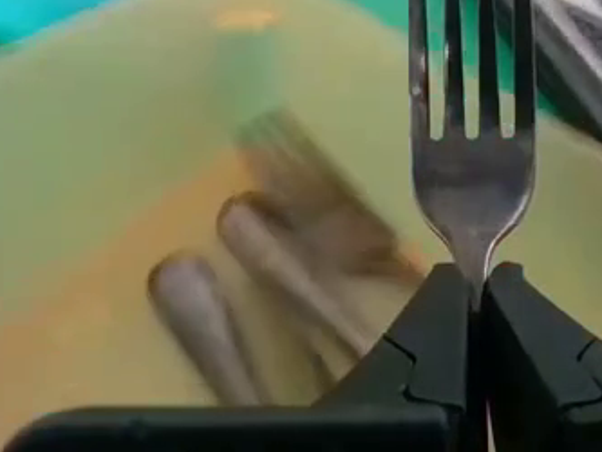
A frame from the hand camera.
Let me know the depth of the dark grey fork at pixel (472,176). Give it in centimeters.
10.0 centimeters
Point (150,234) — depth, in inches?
8.4 inches
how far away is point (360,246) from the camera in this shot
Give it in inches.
8.3 inches
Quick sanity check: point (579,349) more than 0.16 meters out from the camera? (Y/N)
N
